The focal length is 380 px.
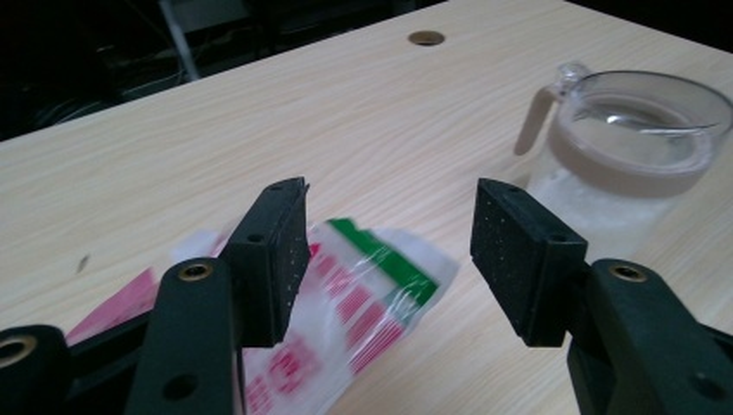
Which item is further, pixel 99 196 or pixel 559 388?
pixel 99 196

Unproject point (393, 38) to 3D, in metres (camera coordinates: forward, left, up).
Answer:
(0.506, -0.036, 0.228)

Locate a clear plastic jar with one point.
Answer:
(631, 156)

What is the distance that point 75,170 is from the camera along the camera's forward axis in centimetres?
34.7

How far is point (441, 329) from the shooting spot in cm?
23.2

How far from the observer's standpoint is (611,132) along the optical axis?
0.199 metres

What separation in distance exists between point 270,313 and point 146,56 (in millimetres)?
2125

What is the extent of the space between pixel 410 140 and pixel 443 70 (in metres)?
0.142

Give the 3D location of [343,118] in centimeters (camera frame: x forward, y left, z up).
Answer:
(38.4, 2.4, 9.1)

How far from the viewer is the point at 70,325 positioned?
9.52 inches

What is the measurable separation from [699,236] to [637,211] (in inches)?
4.60

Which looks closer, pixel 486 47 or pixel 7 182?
pixel 7 182

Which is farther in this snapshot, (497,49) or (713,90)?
(497,49)

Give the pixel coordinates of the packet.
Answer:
[363,303]

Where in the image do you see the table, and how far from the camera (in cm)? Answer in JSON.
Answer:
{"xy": [424, 37], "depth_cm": 50.9}

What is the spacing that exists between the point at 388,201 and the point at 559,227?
0.223 meters

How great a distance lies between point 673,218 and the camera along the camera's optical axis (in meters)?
0.282

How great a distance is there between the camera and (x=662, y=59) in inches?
17.43

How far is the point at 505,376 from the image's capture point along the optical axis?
0.695 ft

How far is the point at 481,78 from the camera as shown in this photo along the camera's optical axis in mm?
428
